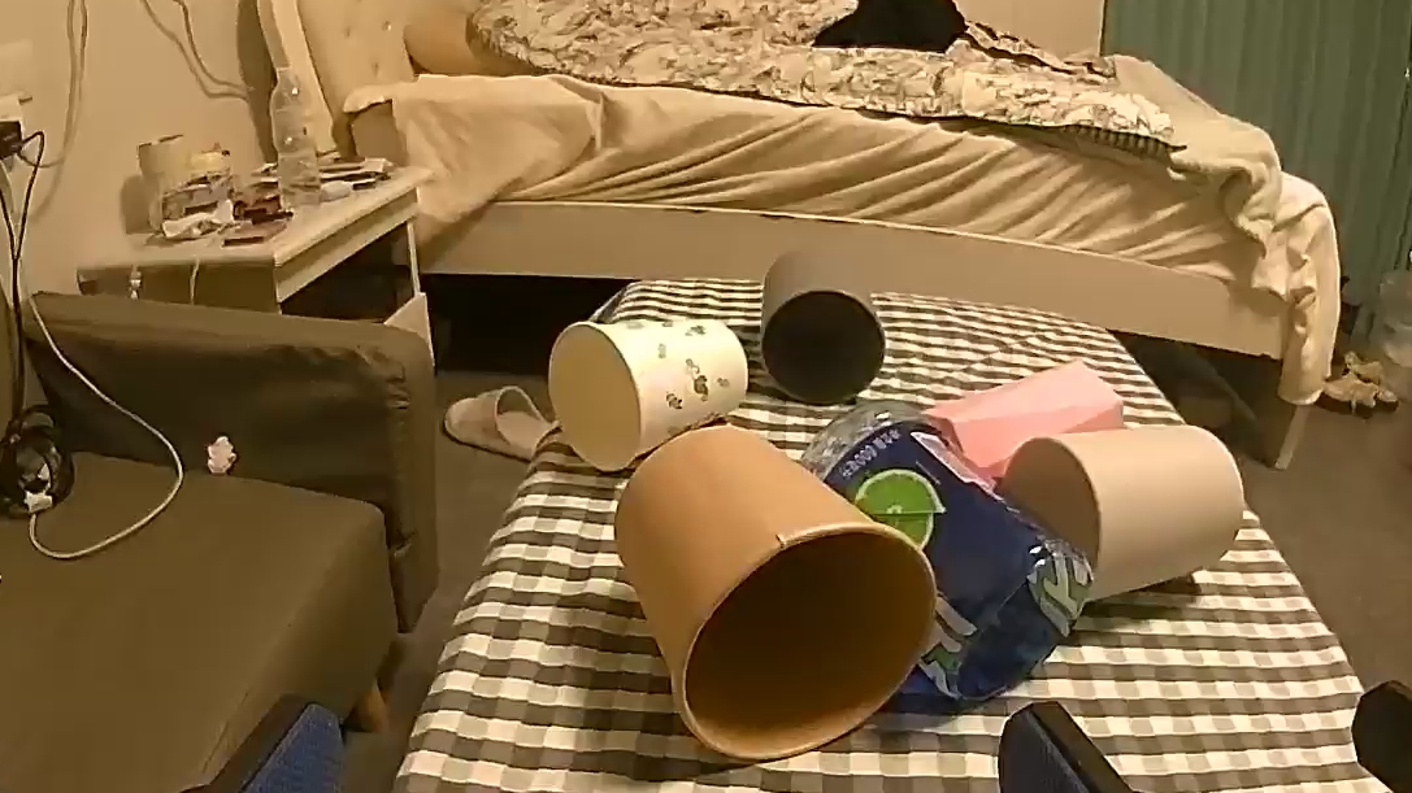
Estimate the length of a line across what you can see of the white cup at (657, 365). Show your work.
True span ~ 9.8 cm
Edges: (556, 417), (731, 329)
Span in the image = sqrt((731 - 556)**2 + (417 - 329)**2) = 196 px
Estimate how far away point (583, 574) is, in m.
0.322
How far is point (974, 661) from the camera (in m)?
0.246
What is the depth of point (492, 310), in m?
1.725
